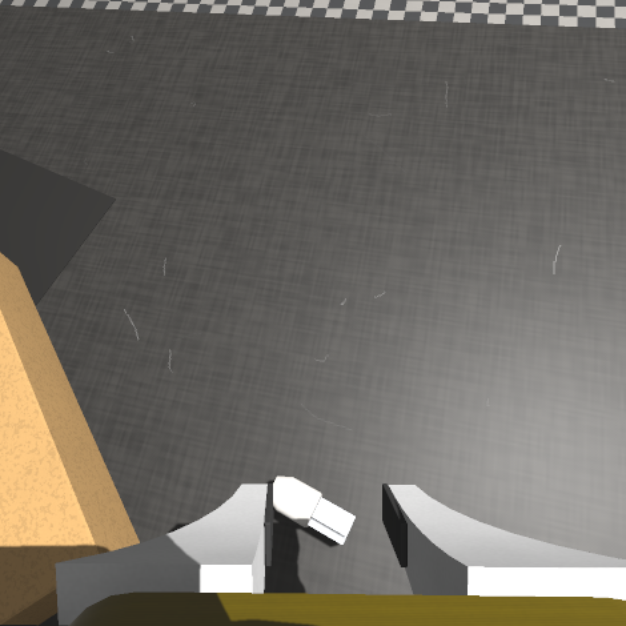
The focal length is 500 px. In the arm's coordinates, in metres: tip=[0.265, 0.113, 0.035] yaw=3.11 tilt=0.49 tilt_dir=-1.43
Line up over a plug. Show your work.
Plug: pixel (311, 508)
Going straight down, the gripper lands at: (330, 512)
Error right in the image ≈ -0.007 m
Error up in the image ≈ 0.002 m
Image right, in the arm's axes = (cos(yaw), sin(yaw)) = (cos(3.11), sin(3.11)) = (-1.000, 0.032)
Image up, in the arm's axes = (-sin(yaw), cos(yaw)) = (-0.032, -1.000)
Move = error right * image right + error up * image up = -0.007 * (-1.000, 0.032) + 0.002 * (-0.032, -1.000) = (0.007, -0.002) m
Target = tip + move = (0.265, 0.113) + (0.007, -0.002) = (0.272, 0.111) m
Distance to move = sqrt(0.007^2 + (-0.002)^2) = 0.007 m
Lined up to begin with (within 0.02 m)? 0.007 < 0.02, so yes
